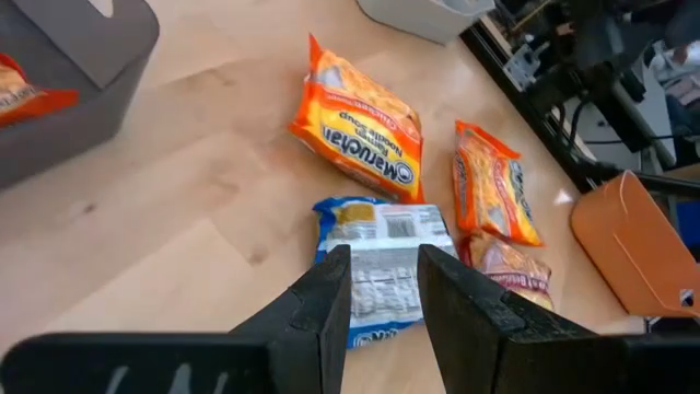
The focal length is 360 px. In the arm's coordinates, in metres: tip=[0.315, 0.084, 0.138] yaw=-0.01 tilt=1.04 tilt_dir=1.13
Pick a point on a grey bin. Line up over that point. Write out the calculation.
Grey bin: pixel (79, 49)
Where the gripper would land: (234, 335)
Error right in the picture ≈ -0.125 m
Error up in the picture ≈ 0.141 m
Picture right, in the arm's axes = (cos(yaw), sin(yaw)) = (cos(-0.01), sin(-0.01)) = (1.000, -0.010)
Picture up, in the arm's axes = (-sin(yaw), cos(yaw)) = (0.010, 1.000)
Move = error right * picture right + error up * picture up = -0.125 * (1.000, -0.010) + 0.141 * (0.010, 1.000) = (-0.124, 0.142) m
Target = tip + move = (0.315, 0.084) + (-0.124, 0.142) = (0.191, 0.226) m
Length of the move = sqrt((-0.124)^2 + 0.142^2) = 0.189 m
Lined up to begin with (within 0.02 m)? 0.189 >= 0.02, so no
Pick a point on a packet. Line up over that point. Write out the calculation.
Packet: pixel (356, 125)
Where the gripper would land: (234, 335)
Error right in the picture ≈ 0.059 m
Error up in the picture ≈ 0.167 m
Picture right, in the arm's axes = (cos(yaw), sin(yaw)) = (cos(-0.01), sin(-0.01)) = (1.000, -0.010)
Picture up, in the arm's axes = (-sin(yaw), cos(yaw)) = (0.010, 1.000)
Move = error right * picture right + error up * picture up = 0.059 * (1.000, -0.010) + 0.167 * (0.010, 1.000) = (0.061, 0.166) m
Target = tip + move = (0.315, 0.084) + (0.061, 0.166) = (0.376, 0.250) m
Length of the move = sqrt(0.061^2 + 0.166^2) = 0.177 m
Lined up to begin with (within 0.02 m)? 0.177 >= 0.02, so no
